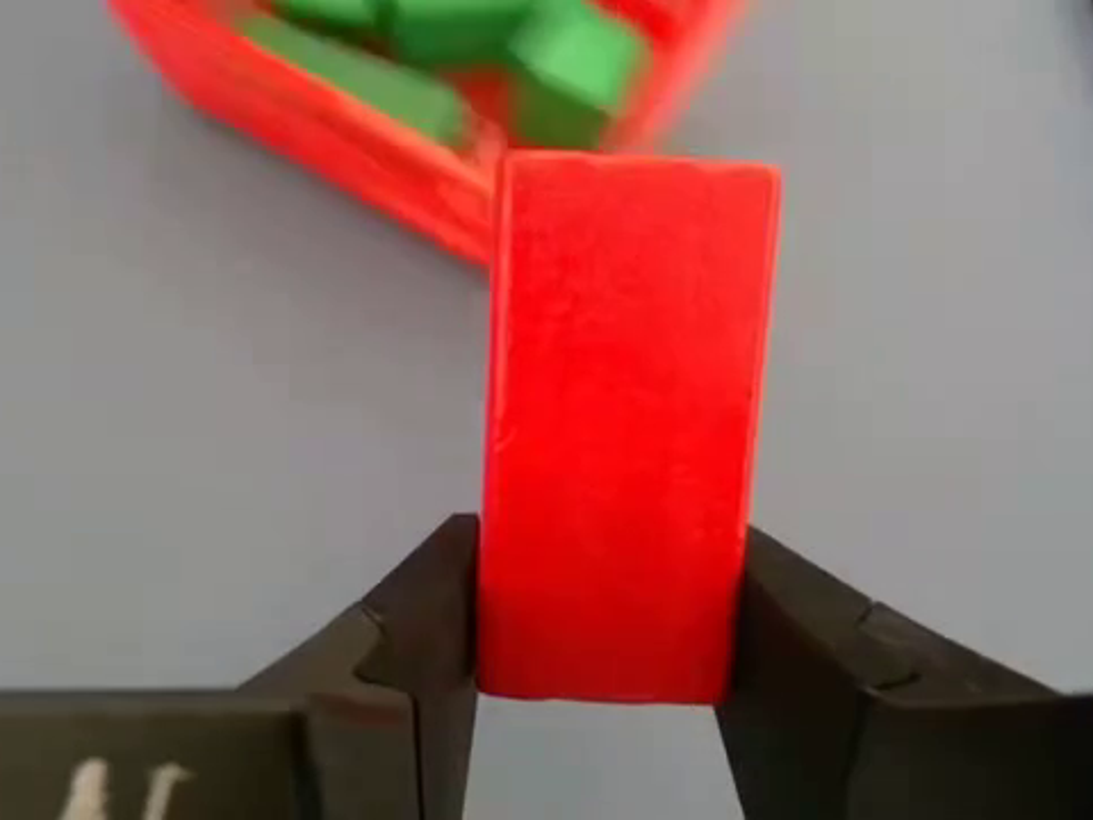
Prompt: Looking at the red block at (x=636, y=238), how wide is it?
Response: ~28 mm

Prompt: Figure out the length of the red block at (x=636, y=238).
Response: ~60 mm

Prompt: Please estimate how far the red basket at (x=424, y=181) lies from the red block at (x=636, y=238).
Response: ~113 mm

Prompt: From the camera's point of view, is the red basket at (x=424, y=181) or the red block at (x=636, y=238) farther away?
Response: the red basket

